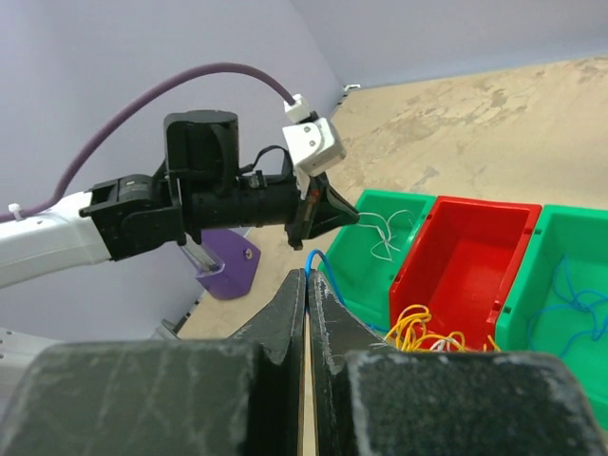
Is the surface at (202, 220) farther from the camera than the surface at (525, 161), or is it the other way around?
The surface at (525, 161).
I'm trying to figure out if the surface at (56, 100) or the surface at (259, 229) is closer to the camera. Which?
The surface at (56, 100).
Who's farther from the camera here, the surface at (539, 284) or the surface at (516, 117)?
The surface at (516, 117).
camera to the surface at (202, 329) distance pls
[cm]
71.0 centimetres.
